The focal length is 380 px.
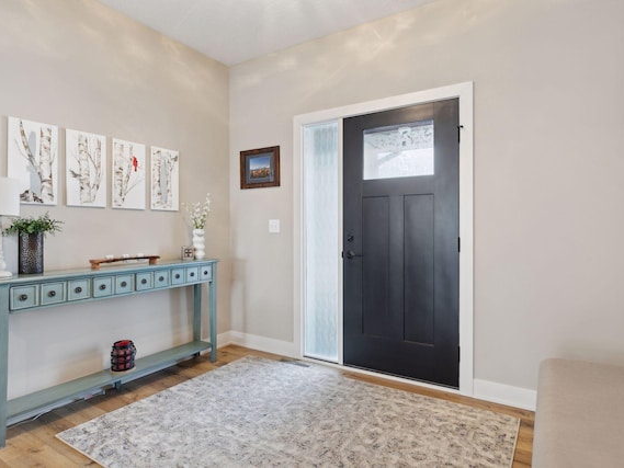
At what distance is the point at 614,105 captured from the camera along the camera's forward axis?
2.16m

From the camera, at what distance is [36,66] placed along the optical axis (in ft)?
7.97

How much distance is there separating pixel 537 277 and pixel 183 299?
280 centimetres

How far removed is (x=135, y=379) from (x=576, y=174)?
337 cm

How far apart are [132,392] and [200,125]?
7.72ft

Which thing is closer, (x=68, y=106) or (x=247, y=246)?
(x=68, y=106)

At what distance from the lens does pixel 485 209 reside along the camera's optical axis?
8.38ft

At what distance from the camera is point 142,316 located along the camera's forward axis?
3.06 m

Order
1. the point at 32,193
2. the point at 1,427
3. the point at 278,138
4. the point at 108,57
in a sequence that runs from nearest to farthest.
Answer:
the point at 1,427 < the point at 32,193 < the point at 108,57 < the point at 278,138

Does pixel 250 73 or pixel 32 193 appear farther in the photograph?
pixel 250 73

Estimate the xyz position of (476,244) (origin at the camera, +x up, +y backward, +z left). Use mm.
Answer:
(-75, -2588, -1131)

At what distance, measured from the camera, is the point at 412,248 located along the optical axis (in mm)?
2816

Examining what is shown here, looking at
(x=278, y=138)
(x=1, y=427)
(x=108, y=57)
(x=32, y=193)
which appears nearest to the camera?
(x=1, y=427)

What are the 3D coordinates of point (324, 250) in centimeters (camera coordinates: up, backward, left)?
(-15, -332, -11)

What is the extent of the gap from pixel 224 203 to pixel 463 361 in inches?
102

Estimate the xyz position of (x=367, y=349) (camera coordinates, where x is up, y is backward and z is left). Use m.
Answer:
(-0.93, -3.04, -0.45)

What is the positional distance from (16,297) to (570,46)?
3520mm

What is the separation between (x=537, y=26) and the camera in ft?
7.80

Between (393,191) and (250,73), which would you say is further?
(250,73)

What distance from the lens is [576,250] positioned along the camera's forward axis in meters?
2.28

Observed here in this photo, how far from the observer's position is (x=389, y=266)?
2.92m

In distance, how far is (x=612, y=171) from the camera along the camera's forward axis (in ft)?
7.14

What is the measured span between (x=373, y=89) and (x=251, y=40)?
3.97 ft
